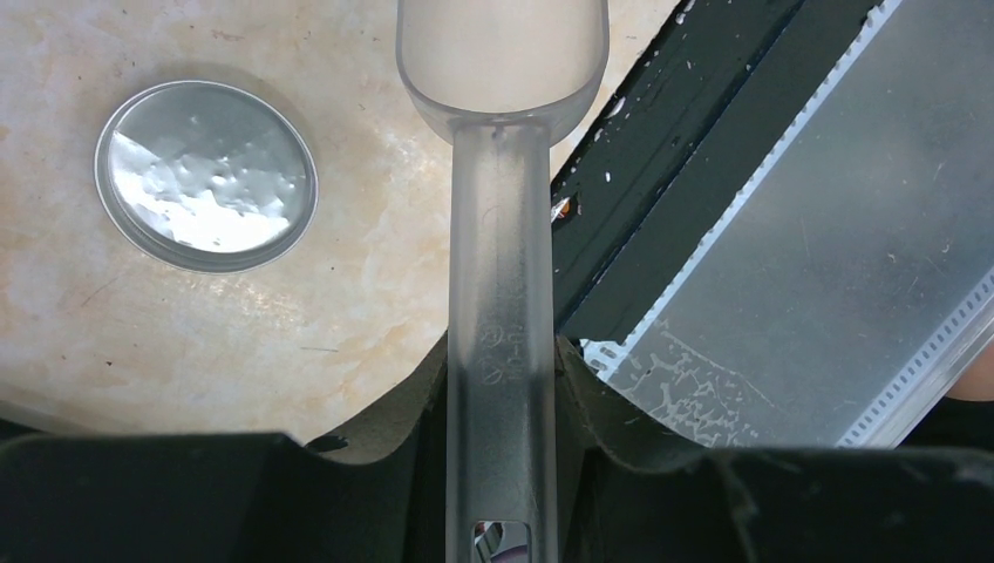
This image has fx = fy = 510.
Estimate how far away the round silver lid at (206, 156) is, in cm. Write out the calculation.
Real size ≈ 8.5 cm
Endpoints: (206, 82), (206, 271)
Size in the image = 271 - 82 = 189 px
Distance = focal length · real size / size in the image = 510 · 8.5 / 189 = 22.9 cm
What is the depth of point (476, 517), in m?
0.108
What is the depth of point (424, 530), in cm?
7.1
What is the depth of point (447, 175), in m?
0.269
